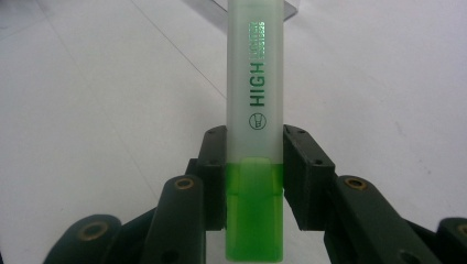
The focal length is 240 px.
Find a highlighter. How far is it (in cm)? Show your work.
Location: (254, 35)
Edges: (228, 130), (281, 131)
Size in pixels = sqrt((281 - 228)**2 + (131 - 130)**2) = 53 px
Actual size ~ 1.9 cm
Distance from the camera = focal length * actual size / size in pixels = 240 * 1.9 / 53 = 8.6 cm
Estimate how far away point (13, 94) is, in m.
0.235
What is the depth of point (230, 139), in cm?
8.5
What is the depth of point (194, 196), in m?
0.064
